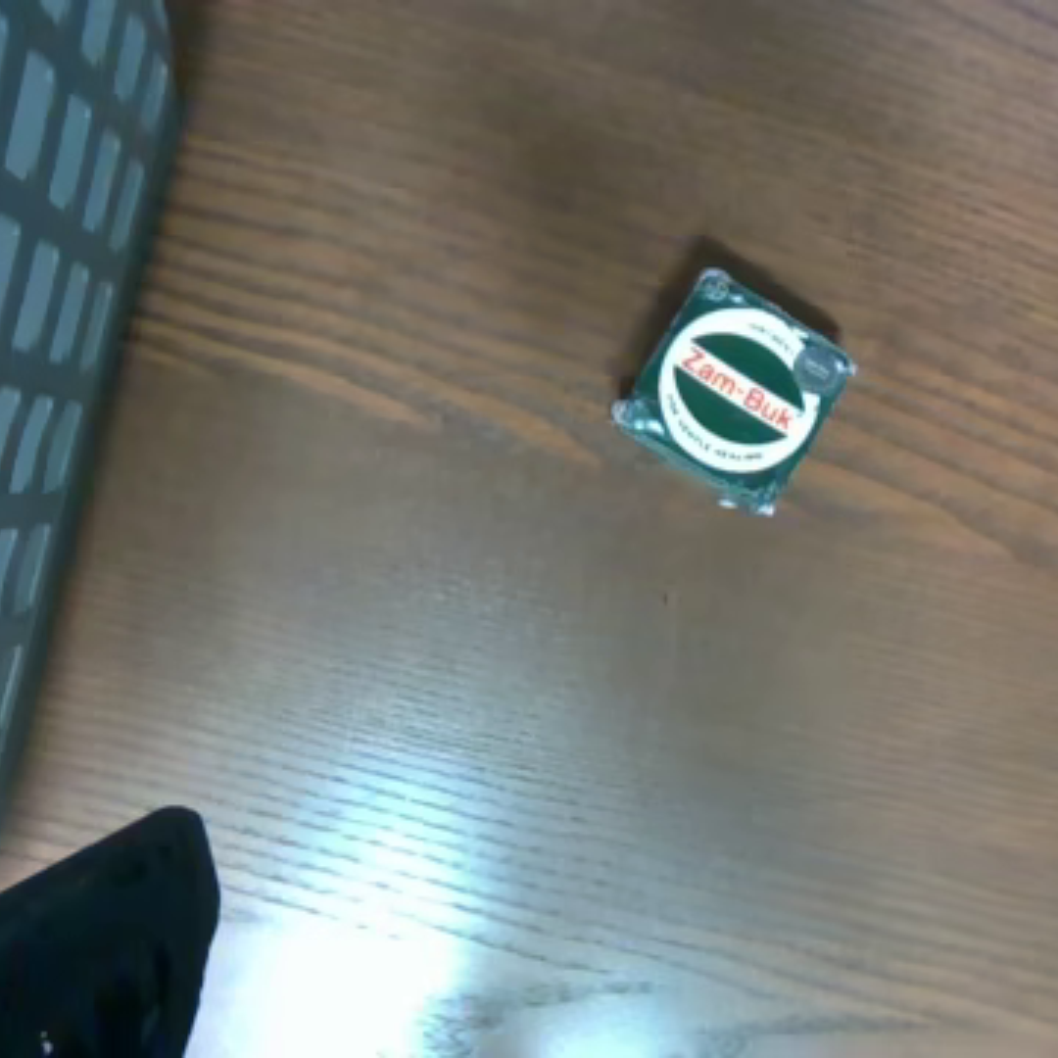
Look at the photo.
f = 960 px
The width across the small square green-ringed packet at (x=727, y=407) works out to 6 centimeters.
